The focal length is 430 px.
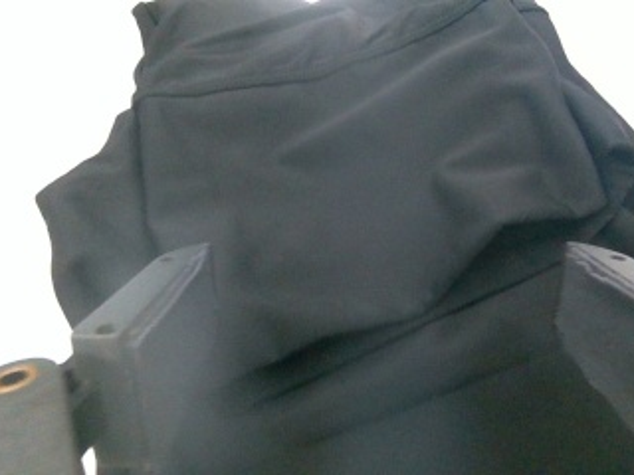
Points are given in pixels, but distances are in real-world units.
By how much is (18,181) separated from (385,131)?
0.538 feet

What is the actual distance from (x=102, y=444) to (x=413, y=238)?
0.116 metres

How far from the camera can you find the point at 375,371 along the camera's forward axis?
0.131 m

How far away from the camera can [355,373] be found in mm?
133

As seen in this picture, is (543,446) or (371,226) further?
(371,226)

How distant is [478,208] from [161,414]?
0.118 meters

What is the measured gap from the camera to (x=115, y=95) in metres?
0.224

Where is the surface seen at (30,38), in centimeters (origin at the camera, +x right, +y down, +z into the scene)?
(-17.0, -11.9, 26.9)

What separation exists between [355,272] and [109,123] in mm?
144

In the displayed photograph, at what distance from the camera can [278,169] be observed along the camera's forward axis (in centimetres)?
17.7

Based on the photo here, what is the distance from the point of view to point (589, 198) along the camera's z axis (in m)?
0.144

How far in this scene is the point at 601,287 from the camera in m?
0.075

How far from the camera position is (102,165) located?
189 mm

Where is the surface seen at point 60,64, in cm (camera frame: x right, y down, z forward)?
(-14.2, -9.6, 24.8)

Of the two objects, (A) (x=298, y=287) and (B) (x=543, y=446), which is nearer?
(B) (x=543, y=446)

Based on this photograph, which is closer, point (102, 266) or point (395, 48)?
point (102, 266)

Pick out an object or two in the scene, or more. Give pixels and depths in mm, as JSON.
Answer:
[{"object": "rumpled cloth", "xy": [355, 169], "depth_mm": 172}]

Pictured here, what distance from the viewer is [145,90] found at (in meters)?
0.211
